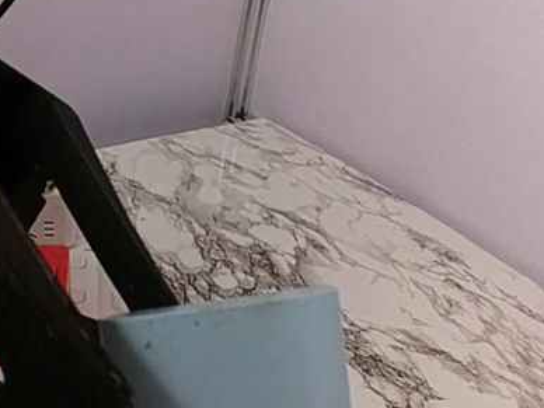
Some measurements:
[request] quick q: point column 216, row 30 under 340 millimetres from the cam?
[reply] No.
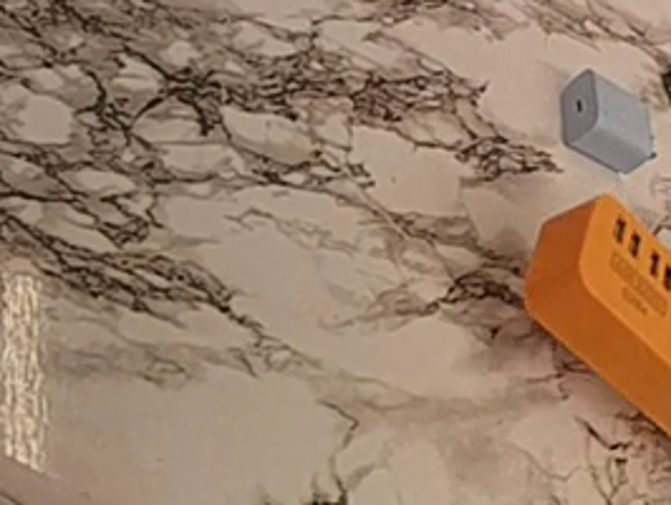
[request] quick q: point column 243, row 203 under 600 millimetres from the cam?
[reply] Yes.
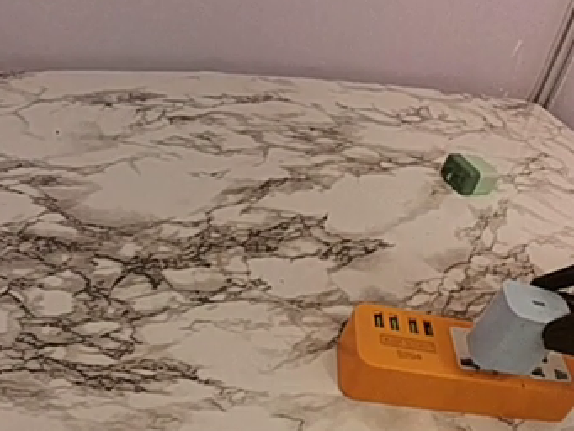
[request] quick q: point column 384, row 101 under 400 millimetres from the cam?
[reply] No.
